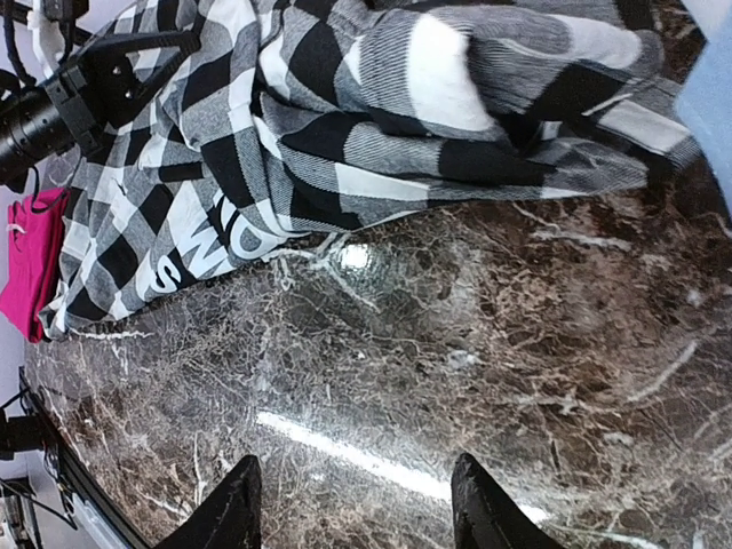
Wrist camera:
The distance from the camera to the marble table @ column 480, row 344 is 180 millimeters.
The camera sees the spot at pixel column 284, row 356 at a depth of 238 millimeters.
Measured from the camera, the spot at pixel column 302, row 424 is 228 millimeters away.
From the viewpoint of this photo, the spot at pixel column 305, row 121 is 171 millimeters away.
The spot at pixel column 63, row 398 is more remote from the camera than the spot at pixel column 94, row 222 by 91 millimeters.
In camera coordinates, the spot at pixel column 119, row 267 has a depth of 330 millimeters.
